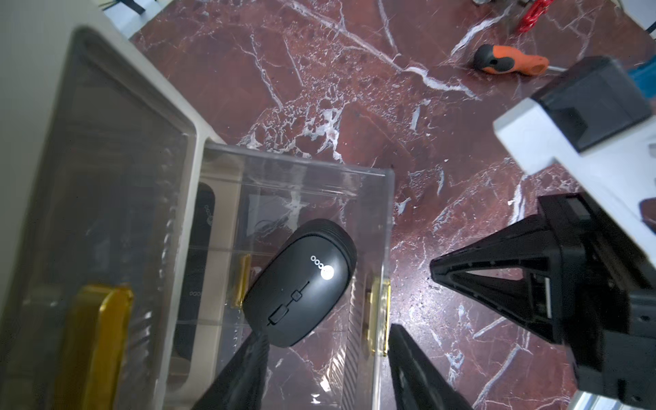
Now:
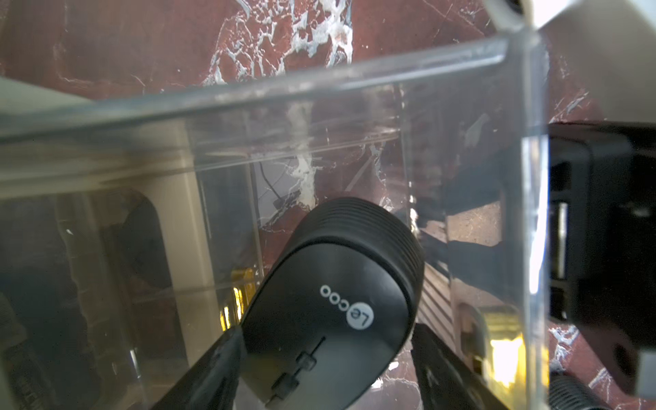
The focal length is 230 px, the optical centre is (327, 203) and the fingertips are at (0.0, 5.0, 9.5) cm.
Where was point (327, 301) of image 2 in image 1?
[313, 263]
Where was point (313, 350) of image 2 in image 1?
[301, 289]
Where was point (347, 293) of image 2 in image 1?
[323, 260]
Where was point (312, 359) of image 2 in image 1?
[300, 294]
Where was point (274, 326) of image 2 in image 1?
[280, 275]
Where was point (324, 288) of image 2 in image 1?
[313, 257]
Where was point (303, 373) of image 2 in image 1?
[293, 303]
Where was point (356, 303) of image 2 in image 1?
[326, 266]
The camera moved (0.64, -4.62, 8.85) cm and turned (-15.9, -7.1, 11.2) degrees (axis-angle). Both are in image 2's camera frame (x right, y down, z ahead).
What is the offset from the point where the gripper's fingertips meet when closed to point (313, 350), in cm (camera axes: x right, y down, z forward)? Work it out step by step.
Match in image 1: (301, 289)
Lens distortion: small
With the camera's turn undone = (301, 289) rotated by (15.9, 7.1, -11.2) degrees = (340, 222)
Shift in y = 222 - 350 = -128 px
Pixels from centre = 222 - 203 = 19 px
Depth = (focal length · move down - pixels from centre · move ahead) / shift = (230 · (-4.62) - 19 · 8.85) / (-128) = (-1062.6 - 168.15) / (-128) = -1230.75 / (-128) = 9.6 cm
Right of the camera ≈ -0.6 cm
Down from the camera ≈ 5.8 cm
From the fingertips = (right, down, depth) - fingertips = (-0.6, 5.8, 9.6) - (0.0, 5.0, 9.5) = (-0.6, 0.8, 0.1) cm
Would closing now pinch that exact spot? yes
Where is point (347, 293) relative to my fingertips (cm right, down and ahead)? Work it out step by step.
Match in image 1: (323, 260)
Lens distortion: small
With the camera's turn undone = (323, 260) rotated by (15.9, 7.1, -11.2) degrees = (356, 192)
Shift in y = 192 - 293 = -101 px
Pixels from centre = 192 - 203 = -11 px
Depth = (focal length · move down - pixels from centre · move ahead) / shift = (230 · (-4.62) - (-11) · 8.85) / (-101) = (-1062.6 - (-97.35)) / (-101) = -965.25 / (-101) = 9.6 cm
Right of the camera ≈ 0.8 cm
Down from the camera ≈ 3.5 cm
From the fingertips = (right, down, depth) - fingertips = (0.8, 3.5, 9.6) - (0.0, 5.0, 9.5) = (0.8, -1.5, 0.1) cm
Would closing now pinch that exact spot? maybe
